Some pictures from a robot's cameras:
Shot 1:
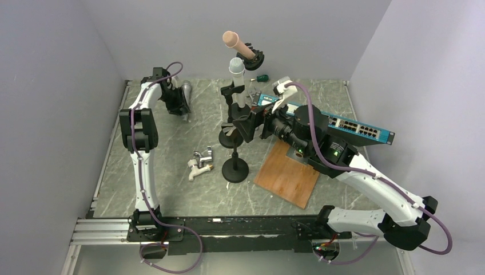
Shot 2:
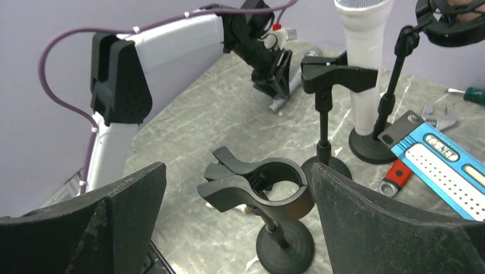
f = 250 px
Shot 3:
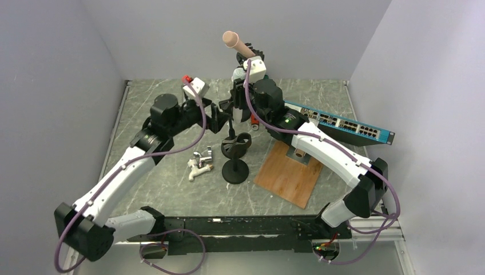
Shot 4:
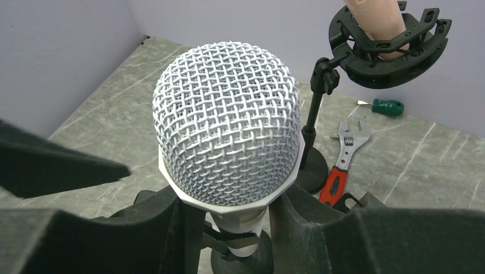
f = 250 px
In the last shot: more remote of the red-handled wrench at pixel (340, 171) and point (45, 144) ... the red-handled wrench at pixel (340, 171)
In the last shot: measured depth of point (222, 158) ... 2.6 in
